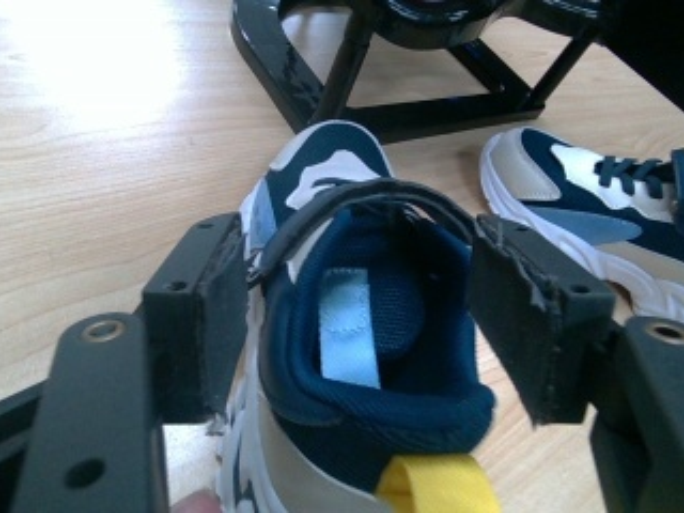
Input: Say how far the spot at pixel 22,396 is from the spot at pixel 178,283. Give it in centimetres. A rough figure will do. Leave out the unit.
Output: 3
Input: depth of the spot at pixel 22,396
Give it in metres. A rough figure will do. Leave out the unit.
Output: 0.07
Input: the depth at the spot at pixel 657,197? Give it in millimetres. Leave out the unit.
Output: 295
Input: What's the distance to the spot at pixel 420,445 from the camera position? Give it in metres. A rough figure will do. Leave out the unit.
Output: 0.11
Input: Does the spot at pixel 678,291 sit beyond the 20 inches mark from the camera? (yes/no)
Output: no
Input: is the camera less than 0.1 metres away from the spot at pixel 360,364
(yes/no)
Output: no
